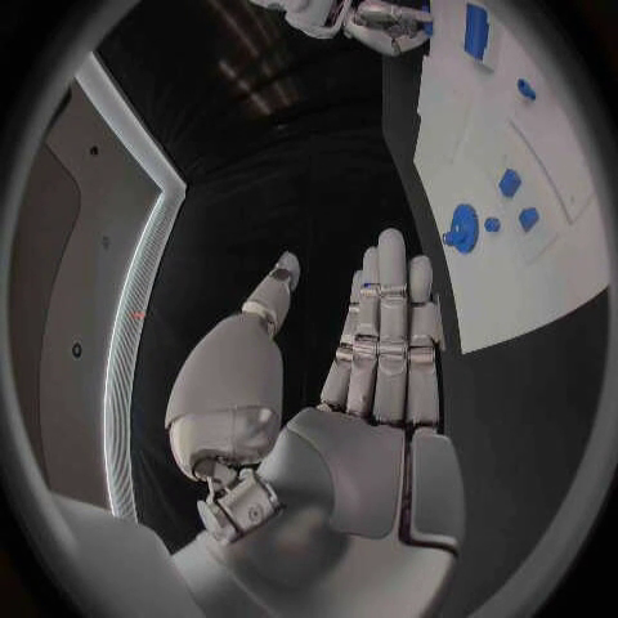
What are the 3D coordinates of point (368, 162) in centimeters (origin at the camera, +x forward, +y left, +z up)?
(86.0, -33.5, 69.0)

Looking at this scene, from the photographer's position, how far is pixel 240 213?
3.335ft

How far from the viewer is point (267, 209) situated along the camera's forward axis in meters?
0.953

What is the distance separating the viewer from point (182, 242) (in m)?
1.160

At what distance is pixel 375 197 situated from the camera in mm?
788

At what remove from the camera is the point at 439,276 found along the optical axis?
32.9 centimetres

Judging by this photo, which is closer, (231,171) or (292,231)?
(292,231)

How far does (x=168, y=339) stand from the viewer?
3.101ft

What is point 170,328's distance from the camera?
0.958 m

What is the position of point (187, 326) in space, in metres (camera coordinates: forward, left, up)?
(0.914, 0.754, -0.077)

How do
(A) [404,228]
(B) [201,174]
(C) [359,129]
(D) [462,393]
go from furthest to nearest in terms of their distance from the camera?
(B) [201,174]
(C) [359,129]
(A) [404,228]
(D) [462,393]

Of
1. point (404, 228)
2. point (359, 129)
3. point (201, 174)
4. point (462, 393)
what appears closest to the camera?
point (462, 393)

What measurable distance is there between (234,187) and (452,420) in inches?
59.90

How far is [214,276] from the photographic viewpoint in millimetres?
939

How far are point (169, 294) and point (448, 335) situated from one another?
1538 millimetres

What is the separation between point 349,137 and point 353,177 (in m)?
0.365

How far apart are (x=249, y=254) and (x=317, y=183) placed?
500 millimetres

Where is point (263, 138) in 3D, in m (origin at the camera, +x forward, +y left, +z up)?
(1.115, 0.382, 1.096)

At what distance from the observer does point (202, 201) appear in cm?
121.9

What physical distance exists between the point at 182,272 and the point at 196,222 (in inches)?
14.25

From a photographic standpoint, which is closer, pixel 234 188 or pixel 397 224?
pixel 397 224

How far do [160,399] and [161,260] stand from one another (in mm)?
971
